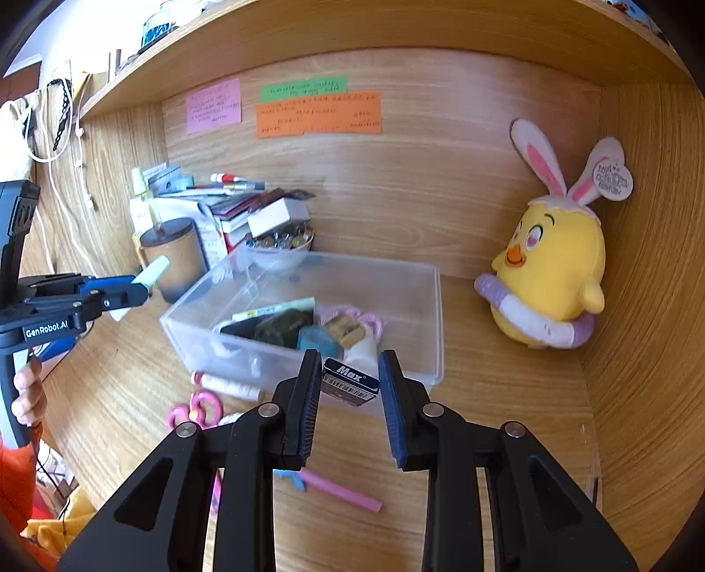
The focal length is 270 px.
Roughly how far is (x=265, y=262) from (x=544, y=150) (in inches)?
15.31

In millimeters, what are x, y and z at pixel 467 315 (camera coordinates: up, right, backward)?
(-31, 161, -339)

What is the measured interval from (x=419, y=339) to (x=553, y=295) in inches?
6.27

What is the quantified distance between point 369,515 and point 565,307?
10.16 inches

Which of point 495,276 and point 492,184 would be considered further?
point 492,184

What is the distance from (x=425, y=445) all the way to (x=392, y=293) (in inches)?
10.57

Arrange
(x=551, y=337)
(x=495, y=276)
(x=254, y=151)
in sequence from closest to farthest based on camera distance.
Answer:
(x=551, y=337) → (x=495, y=276) → (x=254, y=151)

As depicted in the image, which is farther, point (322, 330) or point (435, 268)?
point (435, 268)

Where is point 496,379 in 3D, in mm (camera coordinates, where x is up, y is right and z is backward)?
(-93, 160, -250)

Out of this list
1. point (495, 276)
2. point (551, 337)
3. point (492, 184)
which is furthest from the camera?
point (492, 184)

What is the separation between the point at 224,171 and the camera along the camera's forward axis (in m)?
0.442

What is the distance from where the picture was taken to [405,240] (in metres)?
0.409

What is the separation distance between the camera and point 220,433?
0.220 ft

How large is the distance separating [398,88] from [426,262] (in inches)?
10.45

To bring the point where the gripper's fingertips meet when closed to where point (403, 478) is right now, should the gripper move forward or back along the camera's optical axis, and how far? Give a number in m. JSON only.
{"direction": "forward", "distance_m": 0.047}

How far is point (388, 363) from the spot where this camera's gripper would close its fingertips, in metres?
0.032

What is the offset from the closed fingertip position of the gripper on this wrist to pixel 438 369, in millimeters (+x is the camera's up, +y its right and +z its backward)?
(-18, 63, -51)

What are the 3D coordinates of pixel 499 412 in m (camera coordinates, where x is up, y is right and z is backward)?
(-0.117, 0.148, -0.216)

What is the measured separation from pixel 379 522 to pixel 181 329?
234 mm

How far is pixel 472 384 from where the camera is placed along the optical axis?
0.814ft

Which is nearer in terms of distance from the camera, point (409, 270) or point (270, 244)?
point (409, 270)

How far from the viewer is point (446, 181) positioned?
1.112ft

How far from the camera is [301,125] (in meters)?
0.356

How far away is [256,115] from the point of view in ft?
1.190

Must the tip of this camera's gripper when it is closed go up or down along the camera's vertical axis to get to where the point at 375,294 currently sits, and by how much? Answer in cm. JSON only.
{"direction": "up", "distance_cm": 3.4}

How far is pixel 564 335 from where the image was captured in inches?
7.75

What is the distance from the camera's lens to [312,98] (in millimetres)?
325
